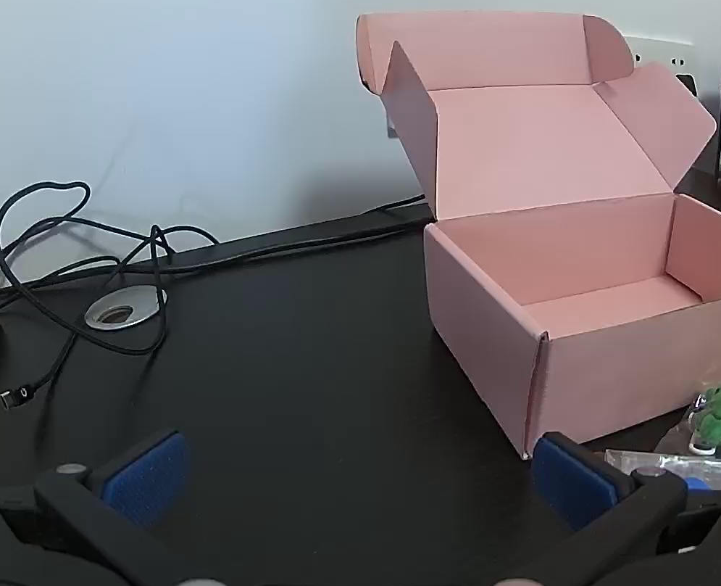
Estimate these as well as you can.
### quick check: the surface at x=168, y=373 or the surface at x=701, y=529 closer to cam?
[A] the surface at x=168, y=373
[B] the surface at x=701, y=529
B

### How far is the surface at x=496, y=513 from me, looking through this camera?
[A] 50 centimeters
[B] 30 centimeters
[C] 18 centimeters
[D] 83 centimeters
C

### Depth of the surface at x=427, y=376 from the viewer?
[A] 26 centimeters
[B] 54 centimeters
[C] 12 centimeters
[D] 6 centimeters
A

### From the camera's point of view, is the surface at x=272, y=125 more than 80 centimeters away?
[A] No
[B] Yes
A

